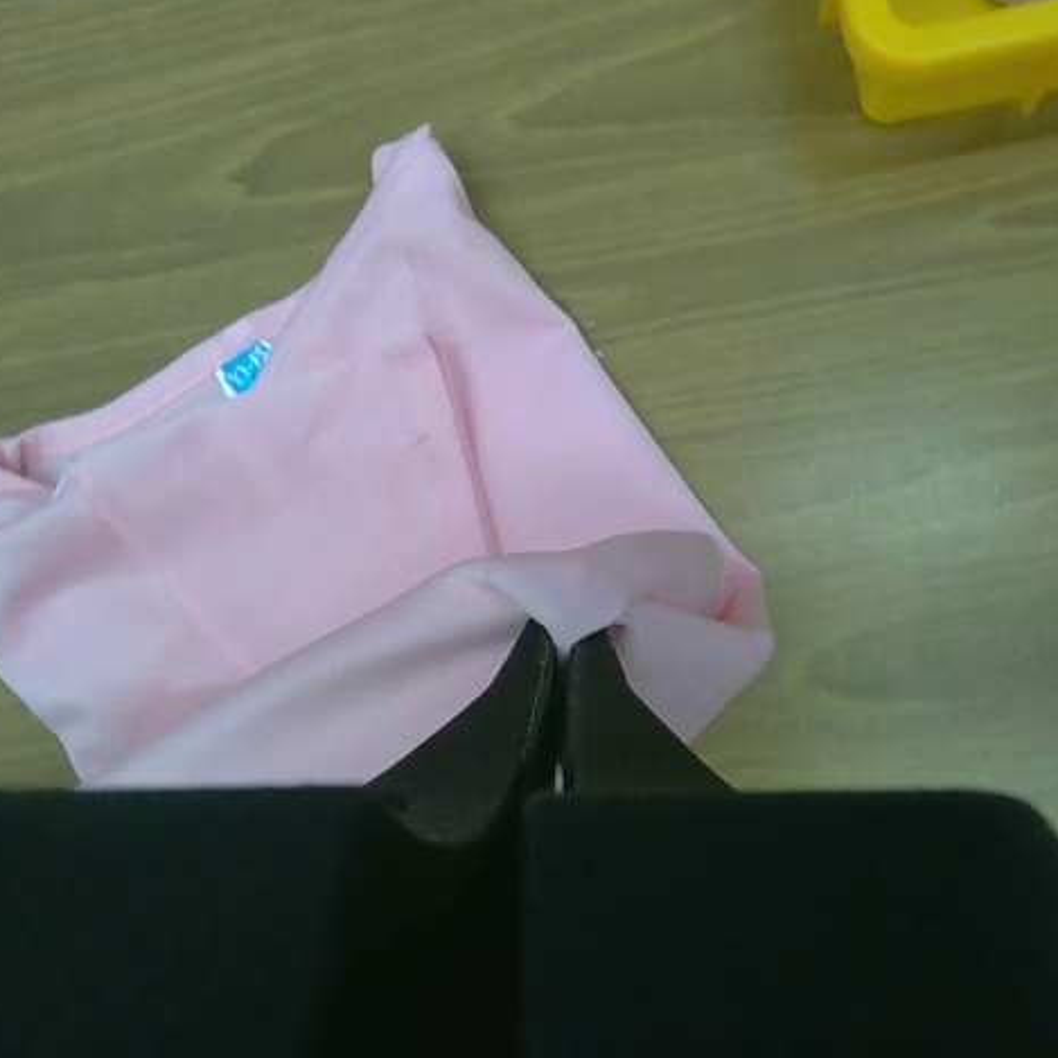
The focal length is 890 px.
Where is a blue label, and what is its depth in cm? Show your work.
Location: (240, 371)
Opposite edges: (221, 385), (268, 354)
Size in the image = sqrt((268 - 221)^2 + (385 - 354)^2) = 56 px
Real size ≈ 2.0 cm
Depth = focal length * real size / size in the image = 890 * 2.0 / 56 = 31.8 cm
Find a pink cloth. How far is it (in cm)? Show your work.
Location: (260, 585)
Opposite edges: (82, 775), (611, 386)
Size in the image = sqrt((611 - 82)^2 + (775 - 386)^2) = 657 px
Real size ≈ 22.9 cm
Depth = focal length * real size / size in the image = 890 * 22.9 / 657 = 31.0 cm
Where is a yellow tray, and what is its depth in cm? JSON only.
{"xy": [930, 43], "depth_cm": 24.4}
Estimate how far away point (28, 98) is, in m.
0.344
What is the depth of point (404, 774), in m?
0.084
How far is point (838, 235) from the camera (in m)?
0.305
